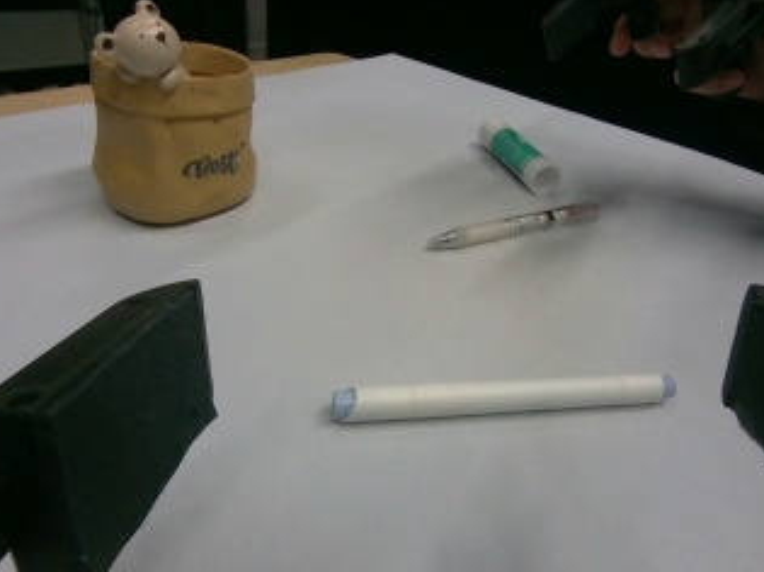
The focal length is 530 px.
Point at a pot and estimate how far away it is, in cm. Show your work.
Position in the image: (170, 134)
Endpoints: (170, 24), (176, 223)
Span in pixels = sqrt((176 - 170)^2 + (223 - 24)^2) = 199 px
Physical span ≈ 9.6 cm
Depth = focal length * physical span / span in pixels = 530 * 9.6 / 199 = 25.6 cm
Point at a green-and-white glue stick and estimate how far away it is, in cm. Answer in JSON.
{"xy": [517, 156], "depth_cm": 40.1}
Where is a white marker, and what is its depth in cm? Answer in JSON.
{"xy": [498, 396], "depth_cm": 20.5}
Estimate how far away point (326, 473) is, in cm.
17.6
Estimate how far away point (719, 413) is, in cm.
23.2
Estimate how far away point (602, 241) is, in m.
0.351
